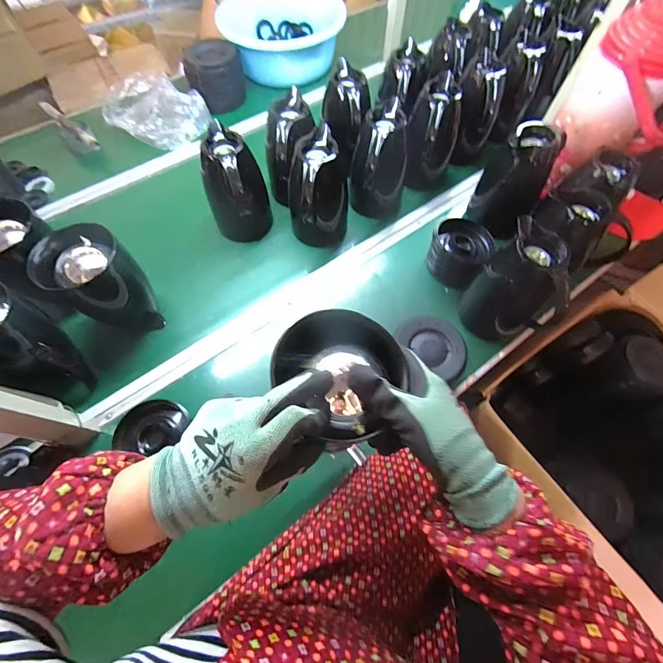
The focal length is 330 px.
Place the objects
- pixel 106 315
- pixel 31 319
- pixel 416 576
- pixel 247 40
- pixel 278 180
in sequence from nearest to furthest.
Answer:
pixel 416 576 → pixel 31 319 → pixel 106 315 → pixel 278 180 → pixel 247 40

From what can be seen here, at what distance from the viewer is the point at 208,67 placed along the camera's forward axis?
891mm

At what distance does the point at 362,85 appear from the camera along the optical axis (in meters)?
0.703

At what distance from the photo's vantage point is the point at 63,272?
1.687 feet

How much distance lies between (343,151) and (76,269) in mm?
599

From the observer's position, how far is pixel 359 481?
457 millimetres

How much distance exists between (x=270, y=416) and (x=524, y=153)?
0.691m

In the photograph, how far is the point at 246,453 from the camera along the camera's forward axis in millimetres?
225

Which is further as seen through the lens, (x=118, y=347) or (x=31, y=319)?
(x=118, y=347)

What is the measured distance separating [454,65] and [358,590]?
41.84 inches

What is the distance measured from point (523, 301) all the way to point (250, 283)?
535 mm

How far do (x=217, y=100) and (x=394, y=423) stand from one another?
1.065m

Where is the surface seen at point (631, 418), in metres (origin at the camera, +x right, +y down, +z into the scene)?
(0.609, 0.176, 0.663)

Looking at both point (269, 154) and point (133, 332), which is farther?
point (269, 154)

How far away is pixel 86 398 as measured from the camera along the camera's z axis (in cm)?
59.9

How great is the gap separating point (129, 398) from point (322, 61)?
110.7cm

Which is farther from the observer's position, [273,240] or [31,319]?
[273,240]

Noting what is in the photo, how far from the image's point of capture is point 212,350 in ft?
2.128

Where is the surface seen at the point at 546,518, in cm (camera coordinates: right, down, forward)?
(15.2, 13.2, 23.0)

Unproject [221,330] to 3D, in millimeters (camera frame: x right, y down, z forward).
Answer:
(-226, -2, 673)

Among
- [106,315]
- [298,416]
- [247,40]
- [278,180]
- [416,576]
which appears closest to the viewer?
[298,416]

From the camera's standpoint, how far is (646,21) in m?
0.561

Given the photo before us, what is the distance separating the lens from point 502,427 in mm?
606
